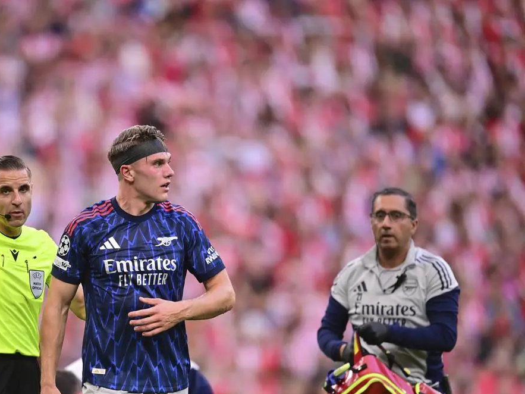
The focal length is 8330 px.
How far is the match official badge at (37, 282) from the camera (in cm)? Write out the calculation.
Opposite edges: (35, 270), (37, 298)
Physical size ≈ 10.7 cm
Size in pixels = √((37 − 35)² + (298 − 270)²) = 28 px
Depth = focal length × physical size ÷ size in pixels = 8330 × 10.7 ÷ 28 = 3183.2 cm
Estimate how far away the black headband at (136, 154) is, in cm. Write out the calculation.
Opposite edges: (112, 165), (163, 143)
Physical size ≈ 20.9 cm
Size in pixels = √((163 − 112)² + (165 − 143)²) = 56 px
Depth = focal length × physical size ÷ size in pixels = 8330 × 20.9 ÷ 56 = 3108.9 cm
